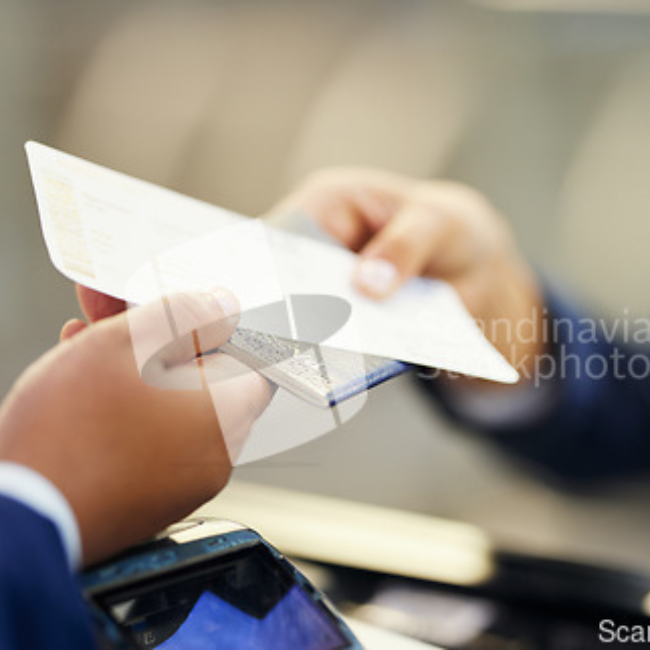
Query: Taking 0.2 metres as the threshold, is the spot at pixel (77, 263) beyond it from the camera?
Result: Yes.
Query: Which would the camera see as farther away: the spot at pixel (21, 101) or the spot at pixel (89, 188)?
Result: The spot at pixel (21, 101).
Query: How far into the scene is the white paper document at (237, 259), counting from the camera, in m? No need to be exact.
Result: Approx. 0.43 metres.
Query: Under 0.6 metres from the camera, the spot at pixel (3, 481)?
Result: Yes.
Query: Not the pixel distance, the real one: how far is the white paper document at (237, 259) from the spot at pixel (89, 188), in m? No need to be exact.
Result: Approx. 0.06 metres.
